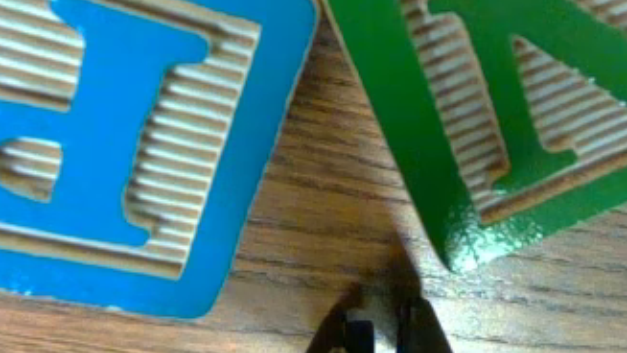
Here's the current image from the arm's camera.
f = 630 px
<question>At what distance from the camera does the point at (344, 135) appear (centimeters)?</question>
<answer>8.1 centimeters</answer>
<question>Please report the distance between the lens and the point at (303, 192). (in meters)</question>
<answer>0.085 meters</answer>
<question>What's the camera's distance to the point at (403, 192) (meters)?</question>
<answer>0.086 meters</answer>
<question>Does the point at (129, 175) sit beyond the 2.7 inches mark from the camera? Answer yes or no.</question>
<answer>no</answer>
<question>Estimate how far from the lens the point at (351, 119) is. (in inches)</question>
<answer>3.1 inches</answer>
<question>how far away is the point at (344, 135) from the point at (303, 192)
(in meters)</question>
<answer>0.010 meters</answer>
